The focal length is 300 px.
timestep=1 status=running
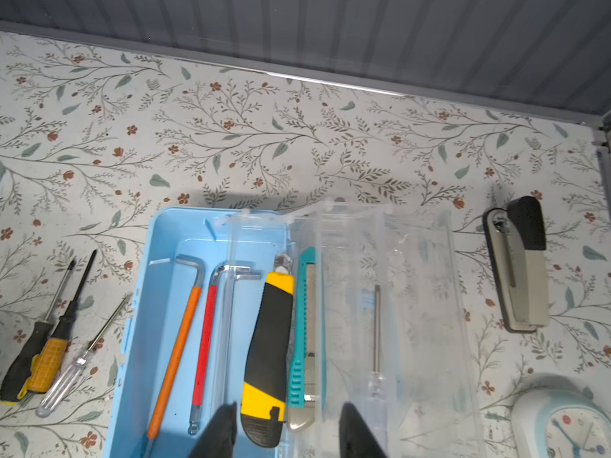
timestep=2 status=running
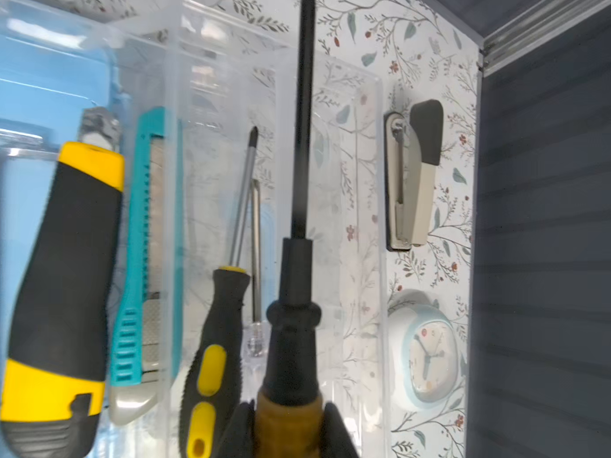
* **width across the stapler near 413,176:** 54 mm
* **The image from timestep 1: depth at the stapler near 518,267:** 362 mm
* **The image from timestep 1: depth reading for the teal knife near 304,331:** 283 mm
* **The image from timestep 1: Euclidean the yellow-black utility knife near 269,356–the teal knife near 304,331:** 38 mm
